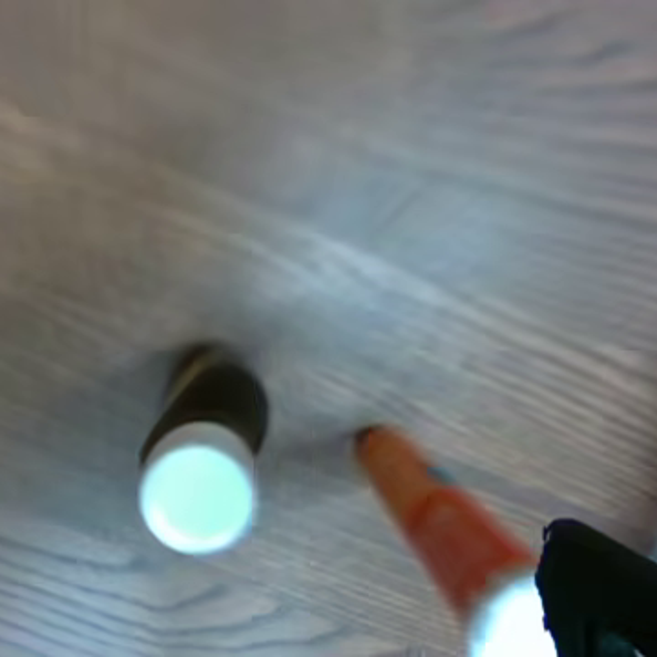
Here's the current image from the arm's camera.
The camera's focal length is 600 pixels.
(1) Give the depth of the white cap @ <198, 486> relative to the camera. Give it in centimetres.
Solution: 14.5 cm
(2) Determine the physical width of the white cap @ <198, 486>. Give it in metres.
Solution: 0.028 m
